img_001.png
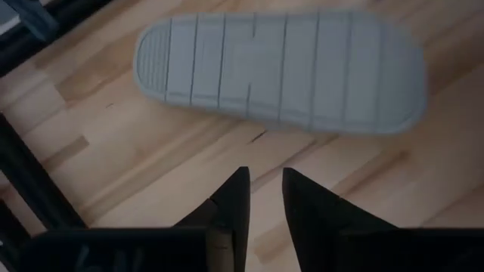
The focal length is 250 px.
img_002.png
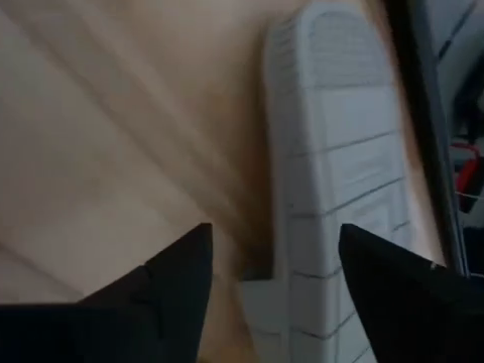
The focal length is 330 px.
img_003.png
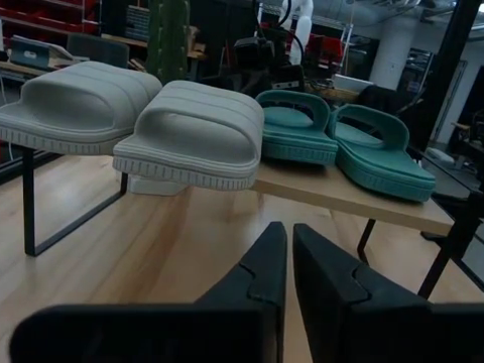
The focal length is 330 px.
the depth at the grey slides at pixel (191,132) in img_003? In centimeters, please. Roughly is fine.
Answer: 26 centimetres
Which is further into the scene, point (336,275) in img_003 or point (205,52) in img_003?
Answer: Point (205,52) in img_003
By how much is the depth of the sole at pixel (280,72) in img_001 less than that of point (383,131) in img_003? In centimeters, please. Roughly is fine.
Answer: 21 centimetres
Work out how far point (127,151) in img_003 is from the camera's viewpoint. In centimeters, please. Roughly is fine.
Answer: 25 centimetres
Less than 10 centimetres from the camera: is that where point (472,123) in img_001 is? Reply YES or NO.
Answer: NO
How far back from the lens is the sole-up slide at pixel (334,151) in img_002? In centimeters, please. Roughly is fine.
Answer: 15 centimetres
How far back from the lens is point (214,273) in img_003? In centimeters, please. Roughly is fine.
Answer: 40 centimetres
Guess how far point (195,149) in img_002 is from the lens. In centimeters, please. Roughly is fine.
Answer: 15 centimetres
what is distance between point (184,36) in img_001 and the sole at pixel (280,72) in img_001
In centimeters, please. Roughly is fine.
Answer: 9 centimetres
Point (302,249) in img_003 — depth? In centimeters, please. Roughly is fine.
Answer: 9 centimetres
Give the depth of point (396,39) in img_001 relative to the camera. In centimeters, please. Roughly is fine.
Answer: 19 centimetres
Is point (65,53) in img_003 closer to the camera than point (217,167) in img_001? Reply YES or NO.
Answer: NO
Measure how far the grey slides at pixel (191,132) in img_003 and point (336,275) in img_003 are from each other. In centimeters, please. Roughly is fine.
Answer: 21 centimetres
